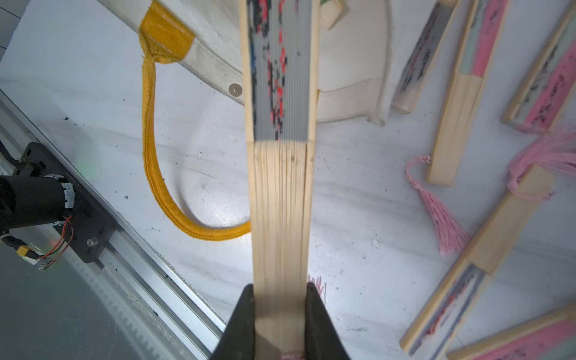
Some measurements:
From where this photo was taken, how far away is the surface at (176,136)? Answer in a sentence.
From the viewpoint of this photo, the surface at (176,136) is 27.4 centimetres away.
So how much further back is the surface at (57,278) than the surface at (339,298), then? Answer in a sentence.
The camera's distance to the surface at (57,278) is greater than its distance to the surface at (339,298) by 8.2 centimetres.
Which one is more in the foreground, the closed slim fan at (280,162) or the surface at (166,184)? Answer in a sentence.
Between the closed slim fan at (280,162) and the surface at (166,184), the one closer to the camera is the closed slim fan at (280,162).
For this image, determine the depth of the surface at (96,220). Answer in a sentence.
The z-distance from the camera to the surface at (96,220) is 28.6 centimetres.
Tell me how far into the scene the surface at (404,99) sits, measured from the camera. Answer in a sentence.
Seen from the camera, the surface at (404,99) lies at a depth of 21.4 centimetres.
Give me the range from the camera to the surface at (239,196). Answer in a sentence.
The scene depth at the surface at (239,196) is 25.3 centimetres.
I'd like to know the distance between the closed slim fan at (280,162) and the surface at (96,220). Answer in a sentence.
Between the closed slim fan at (280,162) and the surface at (96,220), the distance is 34.8 centimetres.
